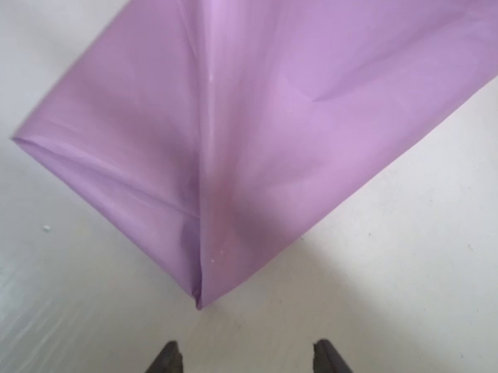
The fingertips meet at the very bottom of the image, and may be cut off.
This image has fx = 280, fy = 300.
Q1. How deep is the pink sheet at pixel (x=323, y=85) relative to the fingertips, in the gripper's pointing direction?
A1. 116 mm

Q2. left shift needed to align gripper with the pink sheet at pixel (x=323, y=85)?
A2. No

